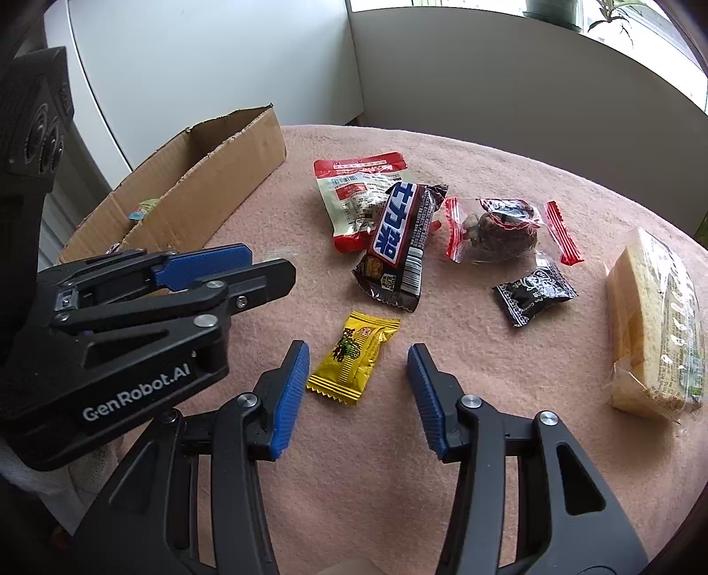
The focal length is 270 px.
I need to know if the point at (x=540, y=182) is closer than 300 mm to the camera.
yes

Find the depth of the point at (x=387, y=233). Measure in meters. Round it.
0.15 m

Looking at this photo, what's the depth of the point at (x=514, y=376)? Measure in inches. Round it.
4 in

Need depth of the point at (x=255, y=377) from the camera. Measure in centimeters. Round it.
13 cm

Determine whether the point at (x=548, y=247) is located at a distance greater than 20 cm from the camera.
no

